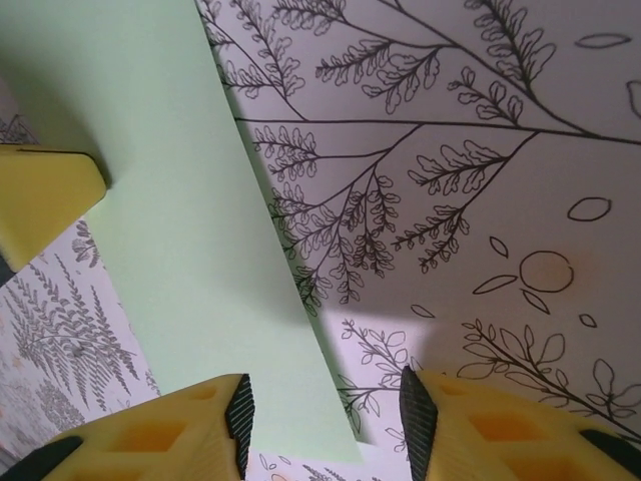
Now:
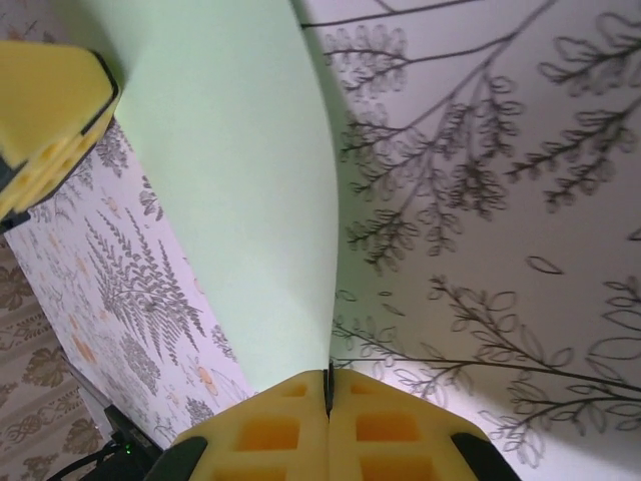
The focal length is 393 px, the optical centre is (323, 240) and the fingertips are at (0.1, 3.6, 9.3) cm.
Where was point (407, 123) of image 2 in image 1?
[319, 202]
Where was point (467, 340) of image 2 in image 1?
[373, 370]
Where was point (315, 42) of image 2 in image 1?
[246, 132]
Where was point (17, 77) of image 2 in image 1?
out of view
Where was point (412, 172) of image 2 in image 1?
[324, 239]
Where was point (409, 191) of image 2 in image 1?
[323, 253]
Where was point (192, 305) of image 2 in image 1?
[125, 348]
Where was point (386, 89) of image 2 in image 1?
[302, 175]
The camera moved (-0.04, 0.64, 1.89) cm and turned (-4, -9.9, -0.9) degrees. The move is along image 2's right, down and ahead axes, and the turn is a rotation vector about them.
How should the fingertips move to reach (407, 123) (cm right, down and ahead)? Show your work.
In image 1: (319, 202)
Lens distortion: small
Without the rotation = (319, 202) rotated by (4, 9.9, 0.9) degrees = (389, 174)
Shift in y = 174 - 123 = 51 px
Pixels from centre = 174 - 240 = -66 px
Depth = (focal length * move down - pixels from centre * move ahead) / shift = (393 * 0.64 - (-66) * 1.89) / 51 = (251.52 - (-124.74)) / 51 = 376.26 / 51 = 7.4 cm
Right of the camera = (x - centre x) * depth / focal length = (407 - 323) * 7.4 / 393 = 1.6 cm
Down from the camera = (y - centre y) * depth / focal length = (123 - 240) * 7.4 / 393 = -2.2 cm
From the fingertips = (right, down, depth) - fingertips = (1.6, -2.2, 7.4) - (0.1, 3.6, 9.3) = (1.5, -5.8, -1.9) cm
Is that point where the fingertips would close? no
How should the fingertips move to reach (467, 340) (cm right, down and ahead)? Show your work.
In image 1: (373, 370)
Lens distortion: small
Without the rotation = (373, 370) rotated by (4, 9.9, 0.9) degrees = (441, 346)
Shift in x = 441 - 467 = -26 px
Pixels from centre = 441 - 323 = 118 px
Depth = (focal length * move right - pixels from centre * move ahead) / shift = (393 * (-0.04) - 118 * 1.89) / (-26) = (-15.72 - 223.02) / (-26) = -238.74 / (-26) = 9.2 cm
Right of the camera = (x - centre x) * depth / focal length = (467 - 323) * 9.2 / 393 = 3.4 cm
Down from the camera = (y - centre y) * depth / focal length = (340 - 240) * 9.2 / 393 = 2.3 cm
From the fingertips = (right, down, depth) - fingertips = (3.4, 2.3, 9.2) - (0.1, 3.6, 9.3) = (3.3, -1.3, -0.1) cm
Is that point where the fingertips would close? maybe
